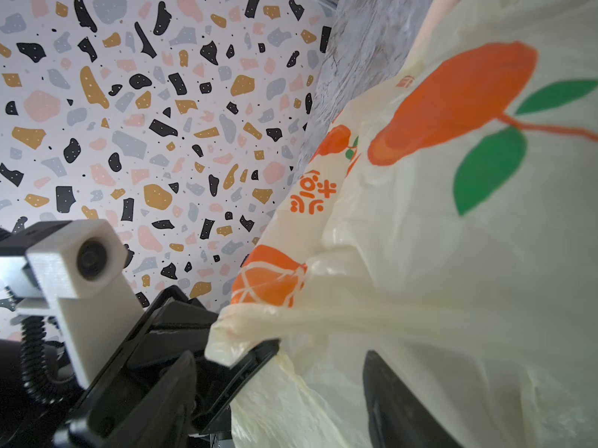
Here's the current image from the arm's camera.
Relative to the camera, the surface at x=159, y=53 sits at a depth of 20.2 inches.
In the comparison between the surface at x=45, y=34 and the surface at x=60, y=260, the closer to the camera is the surface at x=60, y=260.
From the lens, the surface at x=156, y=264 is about 23.9 inches away.
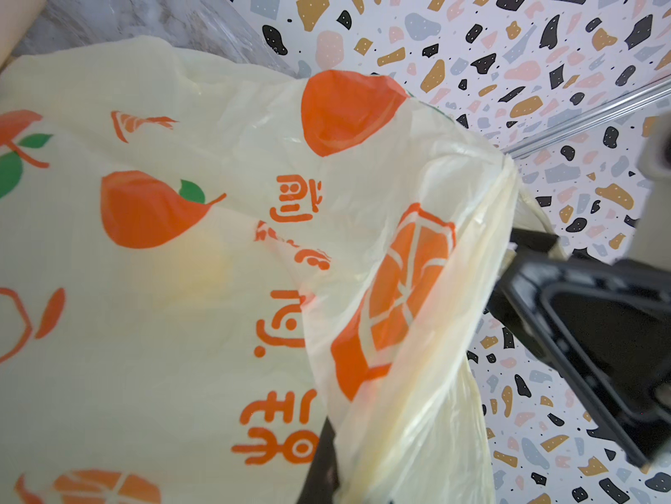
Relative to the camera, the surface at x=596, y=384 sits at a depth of 3.8 inches.
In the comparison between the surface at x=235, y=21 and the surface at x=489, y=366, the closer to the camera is the surface at x=235, y=21.
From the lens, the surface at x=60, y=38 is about 9.1 inches away.
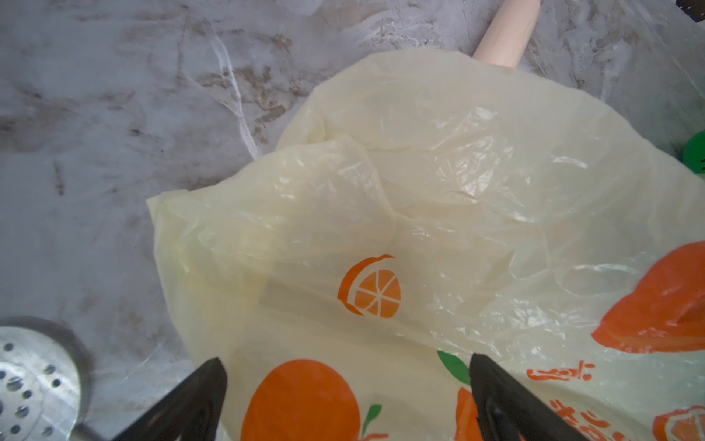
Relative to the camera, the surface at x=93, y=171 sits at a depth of 5.2 inches.
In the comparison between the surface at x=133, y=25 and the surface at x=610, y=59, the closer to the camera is the surface at x=133, y=25.
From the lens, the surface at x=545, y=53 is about 9.4 inches away.
